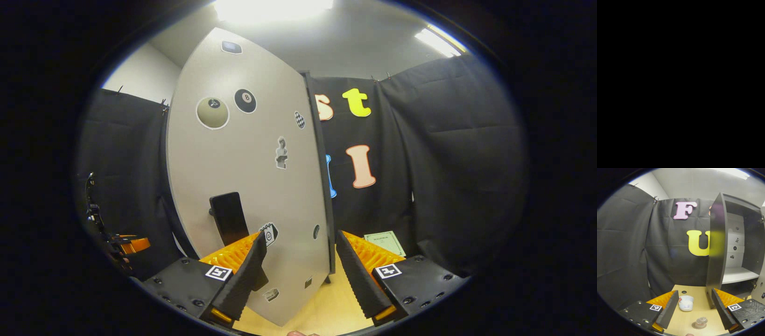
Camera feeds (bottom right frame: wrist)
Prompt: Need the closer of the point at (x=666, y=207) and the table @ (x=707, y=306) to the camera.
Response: The table @ (x=707, y=306).

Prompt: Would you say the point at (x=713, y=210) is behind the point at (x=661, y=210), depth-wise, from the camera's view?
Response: No.

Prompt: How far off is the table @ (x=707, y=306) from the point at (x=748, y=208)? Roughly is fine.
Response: 104 centimetres.

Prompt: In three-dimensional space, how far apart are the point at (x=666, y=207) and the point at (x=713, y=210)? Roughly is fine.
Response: 71 centimetres.

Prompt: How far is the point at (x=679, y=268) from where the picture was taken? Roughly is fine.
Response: 89 centimetres.

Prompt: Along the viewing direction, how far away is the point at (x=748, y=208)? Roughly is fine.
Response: 29 centimetres.

